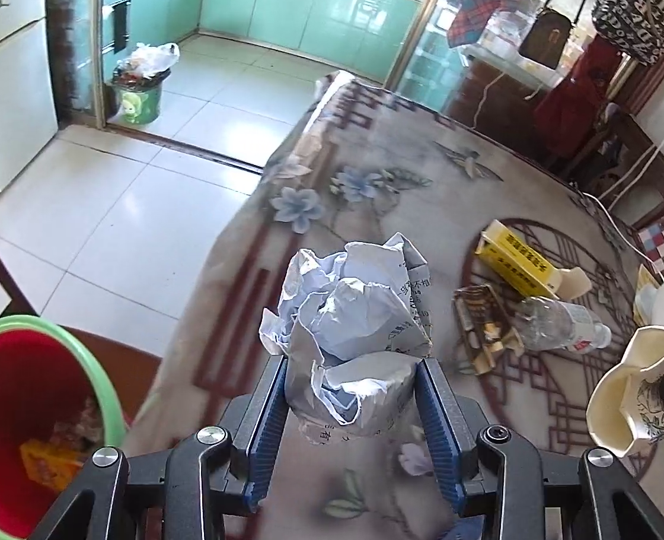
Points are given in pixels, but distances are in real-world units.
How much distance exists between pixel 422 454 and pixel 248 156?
4.919ft

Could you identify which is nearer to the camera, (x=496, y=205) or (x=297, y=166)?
(x=297, y=166)

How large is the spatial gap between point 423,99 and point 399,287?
1193mm

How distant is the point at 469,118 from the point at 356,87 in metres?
0.693

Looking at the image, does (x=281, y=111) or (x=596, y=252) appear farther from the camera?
(x=281, y=111)

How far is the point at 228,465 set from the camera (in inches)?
2.85

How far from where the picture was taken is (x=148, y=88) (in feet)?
4.379

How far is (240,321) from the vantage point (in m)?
0.291

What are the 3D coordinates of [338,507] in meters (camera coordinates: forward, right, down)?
(0.224, 0.003, 0.172)

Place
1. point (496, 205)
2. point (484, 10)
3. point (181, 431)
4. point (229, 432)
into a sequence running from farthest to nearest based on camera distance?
point (484, 10) → point (496, 205) → point (181, 431) → point (229, 432)

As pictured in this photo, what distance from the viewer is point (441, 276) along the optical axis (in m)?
0.384

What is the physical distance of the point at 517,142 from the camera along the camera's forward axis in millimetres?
1096

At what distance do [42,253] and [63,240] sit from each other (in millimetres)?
94

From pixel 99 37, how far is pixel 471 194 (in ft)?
5.162

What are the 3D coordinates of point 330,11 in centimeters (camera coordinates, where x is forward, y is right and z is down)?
(203.3, -3.4, -176.4)

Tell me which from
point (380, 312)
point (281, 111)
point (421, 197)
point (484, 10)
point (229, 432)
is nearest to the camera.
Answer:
point (229, 432)

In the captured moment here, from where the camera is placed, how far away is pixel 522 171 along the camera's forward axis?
0.611m

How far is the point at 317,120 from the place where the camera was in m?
0.496

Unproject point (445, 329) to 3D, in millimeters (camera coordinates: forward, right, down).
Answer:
(345, 112, 59)

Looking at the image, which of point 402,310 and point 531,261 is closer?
point 402,310

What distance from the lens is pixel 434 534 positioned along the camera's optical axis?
224 mm

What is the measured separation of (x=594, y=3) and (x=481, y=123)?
1.974 ft

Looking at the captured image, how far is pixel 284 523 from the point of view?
0.682 feet
